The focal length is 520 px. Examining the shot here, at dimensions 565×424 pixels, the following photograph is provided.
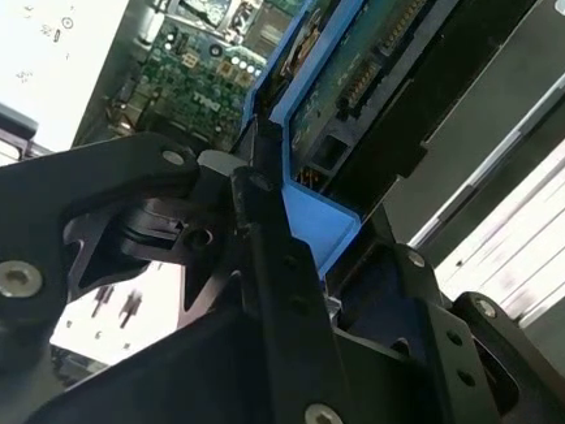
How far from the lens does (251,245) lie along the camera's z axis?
93 mm

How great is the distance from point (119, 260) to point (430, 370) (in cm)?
6.4

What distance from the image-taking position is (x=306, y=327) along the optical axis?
0.08 m

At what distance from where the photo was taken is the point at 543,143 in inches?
12.17

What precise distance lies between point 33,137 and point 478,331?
0.31 m

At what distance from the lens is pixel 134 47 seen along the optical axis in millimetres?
414

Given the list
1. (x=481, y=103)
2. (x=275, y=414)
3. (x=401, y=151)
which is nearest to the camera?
(x=275, y=414)

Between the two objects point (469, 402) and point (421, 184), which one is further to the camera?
point (421, 184)

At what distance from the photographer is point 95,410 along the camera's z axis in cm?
6.3

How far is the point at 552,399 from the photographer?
0.10 m

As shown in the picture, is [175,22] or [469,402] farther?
[175,22]

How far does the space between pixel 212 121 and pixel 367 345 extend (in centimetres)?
40.8

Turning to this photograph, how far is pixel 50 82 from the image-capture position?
31.2cm

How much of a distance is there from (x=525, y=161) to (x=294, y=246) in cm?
26.5

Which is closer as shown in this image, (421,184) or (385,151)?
(385,151)

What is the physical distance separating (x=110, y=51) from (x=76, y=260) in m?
0.24

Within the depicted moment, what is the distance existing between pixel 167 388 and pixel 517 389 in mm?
74

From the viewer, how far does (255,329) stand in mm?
78

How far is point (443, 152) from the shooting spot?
40.3 centimetres

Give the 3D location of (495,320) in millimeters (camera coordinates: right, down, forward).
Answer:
(49, 25, 120)

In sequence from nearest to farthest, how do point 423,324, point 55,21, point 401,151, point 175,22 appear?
point 423,324
point 401,151
point 55,21
point 175,22

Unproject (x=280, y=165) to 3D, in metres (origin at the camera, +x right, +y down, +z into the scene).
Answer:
(-0.001, -0.012, 0.130)

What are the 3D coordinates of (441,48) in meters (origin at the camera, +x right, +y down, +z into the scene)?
(0.035, -0.036, 0.112)
